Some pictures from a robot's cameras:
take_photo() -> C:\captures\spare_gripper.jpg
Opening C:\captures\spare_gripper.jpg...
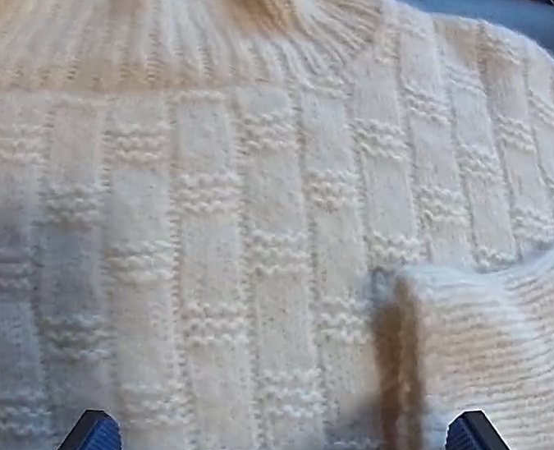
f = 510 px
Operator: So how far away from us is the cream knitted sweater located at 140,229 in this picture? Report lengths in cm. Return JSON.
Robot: {"estimate_cm": 13.0}
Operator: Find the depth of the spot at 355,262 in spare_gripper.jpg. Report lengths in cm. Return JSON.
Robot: {"estimate_cm": 13.9}
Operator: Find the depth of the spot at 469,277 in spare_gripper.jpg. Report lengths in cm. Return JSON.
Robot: {"estimate_cm": 13.5}
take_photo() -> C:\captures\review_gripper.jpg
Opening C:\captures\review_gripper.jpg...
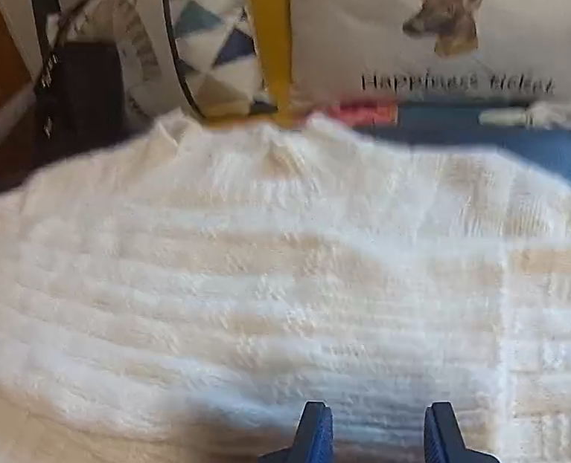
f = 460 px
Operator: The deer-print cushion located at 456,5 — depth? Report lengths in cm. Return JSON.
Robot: {"estimate_cm": 52.6}
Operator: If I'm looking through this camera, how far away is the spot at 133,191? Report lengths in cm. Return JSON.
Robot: {"estimate_cm": 28.3}
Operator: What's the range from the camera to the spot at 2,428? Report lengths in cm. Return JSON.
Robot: {"estimate_cm": 18.2}
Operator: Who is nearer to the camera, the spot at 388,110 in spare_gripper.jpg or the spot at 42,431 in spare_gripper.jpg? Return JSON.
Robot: {"estimate": "spot at 42,431 in spare_gripper.jpg"}
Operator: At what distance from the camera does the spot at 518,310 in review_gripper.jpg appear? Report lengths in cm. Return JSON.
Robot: {"estimate_cm": 13.4}
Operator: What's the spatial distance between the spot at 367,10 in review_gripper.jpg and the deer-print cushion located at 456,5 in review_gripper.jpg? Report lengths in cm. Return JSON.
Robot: {"estimate_cm": 12.0}
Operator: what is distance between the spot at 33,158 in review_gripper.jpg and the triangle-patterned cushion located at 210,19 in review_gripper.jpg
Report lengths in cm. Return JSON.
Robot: {"estimate_cm": 45.3}
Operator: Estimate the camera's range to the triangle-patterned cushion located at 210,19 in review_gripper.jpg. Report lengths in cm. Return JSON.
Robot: {"estimate_cm": 66.8}
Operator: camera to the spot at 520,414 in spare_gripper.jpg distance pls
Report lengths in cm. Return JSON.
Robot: {"estimate_cm": 12.9}
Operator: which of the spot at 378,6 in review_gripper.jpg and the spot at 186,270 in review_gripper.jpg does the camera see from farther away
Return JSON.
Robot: {"estimate": "spot at 378,6 in review_gripper.jpg"}
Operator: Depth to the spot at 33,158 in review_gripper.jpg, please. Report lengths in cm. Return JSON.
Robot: {"estimate_cm": 82.4}
